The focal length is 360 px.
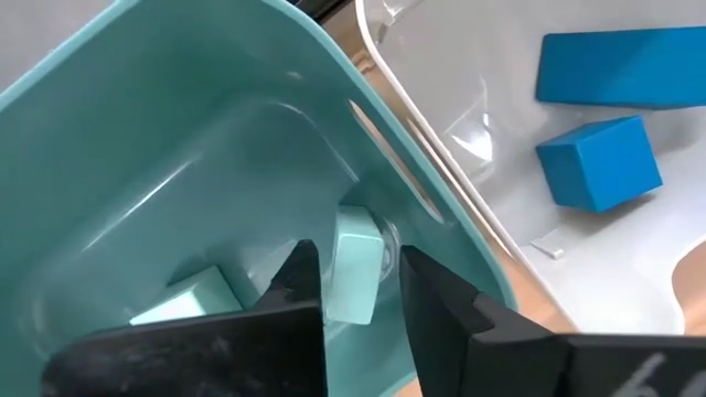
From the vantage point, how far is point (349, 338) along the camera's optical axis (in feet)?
0.575

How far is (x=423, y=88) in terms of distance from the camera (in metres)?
0.163

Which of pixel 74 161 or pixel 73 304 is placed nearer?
pixel 74 161

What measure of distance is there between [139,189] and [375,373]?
13.3 centimetres

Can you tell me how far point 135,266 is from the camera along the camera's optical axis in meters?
0.171

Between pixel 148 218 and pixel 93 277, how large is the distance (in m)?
0.041

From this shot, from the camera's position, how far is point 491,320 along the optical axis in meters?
0.065

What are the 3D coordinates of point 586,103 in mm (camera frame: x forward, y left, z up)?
(159, -104, 44)

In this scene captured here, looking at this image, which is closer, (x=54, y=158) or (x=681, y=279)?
(x=54, y=158)

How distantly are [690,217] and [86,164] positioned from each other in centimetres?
22.1

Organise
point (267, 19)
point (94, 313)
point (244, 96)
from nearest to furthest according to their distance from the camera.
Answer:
1. point (267, 19)
2. point (244, 96)
3. point (94, 313)

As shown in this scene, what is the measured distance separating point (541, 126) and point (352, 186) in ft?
0.305

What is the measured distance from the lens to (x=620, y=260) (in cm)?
13.3

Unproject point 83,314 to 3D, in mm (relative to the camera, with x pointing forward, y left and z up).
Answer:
(174, 134, -56)

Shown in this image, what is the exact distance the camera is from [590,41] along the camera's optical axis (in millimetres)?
153

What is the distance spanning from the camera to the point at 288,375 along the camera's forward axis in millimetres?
45

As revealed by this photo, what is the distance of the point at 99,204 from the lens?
15.6 cm

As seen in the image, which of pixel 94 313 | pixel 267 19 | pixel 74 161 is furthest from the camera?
pixel 94 313

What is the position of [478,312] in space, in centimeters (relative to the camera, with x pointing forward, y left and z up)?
(6.8, -2.3, -2.1)

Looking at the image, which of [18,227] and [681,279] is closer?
[18,227]

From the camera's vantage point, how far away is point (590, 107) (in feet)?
0.546

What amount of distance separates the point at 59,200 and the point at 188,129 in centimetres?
5.4
